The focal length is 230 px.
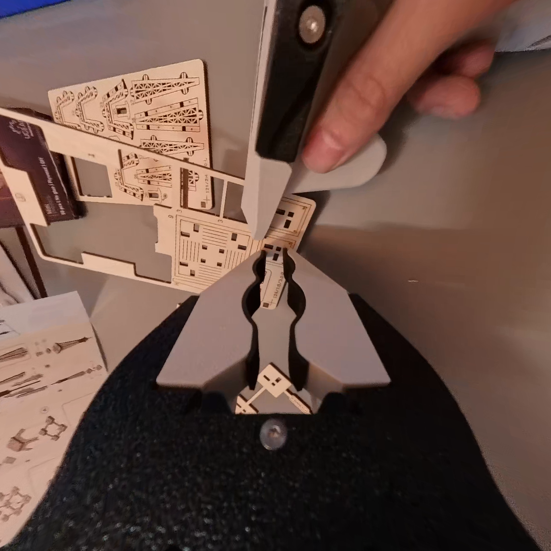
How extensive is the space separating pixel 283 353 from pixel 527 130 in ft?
0.618

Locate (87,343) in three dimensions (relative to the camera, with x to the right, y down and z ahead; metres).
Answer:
(-0.238, 0.086, 0.292)

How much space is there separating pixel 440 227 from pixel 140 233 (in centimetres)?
23.2

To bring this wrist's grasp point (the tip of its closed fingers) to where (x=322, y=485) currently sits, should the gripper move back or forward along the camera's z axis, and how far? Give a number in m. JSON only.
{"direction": "back", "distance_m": 0.110}

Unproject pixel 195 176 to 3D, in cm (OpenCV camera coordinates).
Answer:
(-5.9, -7.3, 17.0)

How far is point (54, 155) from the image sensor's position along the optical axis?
0.211 meters

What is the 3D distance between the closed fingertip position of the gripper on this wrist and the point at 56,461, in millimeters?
420

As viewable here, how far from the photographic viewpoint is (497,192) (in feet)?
0.367

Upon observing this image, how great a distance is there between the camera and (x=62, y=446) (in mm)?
305

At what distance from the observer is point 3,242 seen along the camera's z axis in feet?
1.053

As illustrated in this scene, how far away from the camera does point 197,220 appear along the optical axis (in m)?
0.137

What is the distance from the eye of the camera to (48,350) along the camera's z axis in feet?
0.886

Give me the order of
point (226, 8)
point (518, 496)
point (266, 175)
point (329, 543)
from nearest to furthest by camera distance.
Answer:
point (329, 543) → point (266, 175) → point (226, 8) → point (518, 496)

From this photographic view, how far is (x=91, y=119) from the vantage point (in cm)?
19.1

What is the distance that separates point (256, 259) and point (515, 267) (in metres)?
0.132

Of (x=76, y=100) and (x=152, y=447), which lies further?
(x=76, y=100)

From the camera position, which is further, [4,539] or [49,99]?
[4,539]

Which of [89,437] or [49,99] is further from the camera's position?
[49,99]

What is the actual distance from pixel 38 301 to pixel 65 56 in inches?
8.20

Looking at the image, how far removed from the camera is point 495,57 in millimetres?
99

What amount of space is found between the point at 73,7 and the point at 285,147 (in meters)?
0.231

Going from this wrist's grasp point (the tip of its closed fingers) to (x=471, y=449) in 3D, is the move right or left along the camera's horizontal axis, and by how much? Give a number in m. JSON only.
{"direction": "right", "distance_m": 0.043}

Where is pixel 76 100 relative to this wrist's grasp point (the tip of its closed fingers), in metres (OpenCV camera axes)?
(-0.164, -0.130, 0.038)

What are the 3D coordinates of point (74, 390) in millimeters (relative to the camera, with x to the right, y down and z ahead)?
(-258, 147, 296)

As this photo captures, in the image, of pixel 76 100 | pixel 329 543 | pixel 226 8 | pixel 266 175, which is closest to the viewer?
pixel 329 543

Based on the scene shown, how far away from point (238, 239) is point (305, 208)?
4.6 centimetres

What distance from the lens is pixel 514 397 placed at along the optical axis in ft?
0.446
